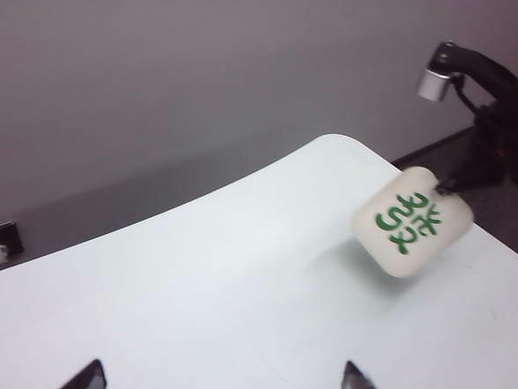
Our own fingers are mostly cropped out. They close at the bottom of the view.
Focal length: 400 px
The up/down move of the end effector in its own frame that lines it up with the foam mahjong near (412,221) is 0.118 m down.
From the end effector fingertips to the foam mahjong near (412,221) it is 0.337 m.
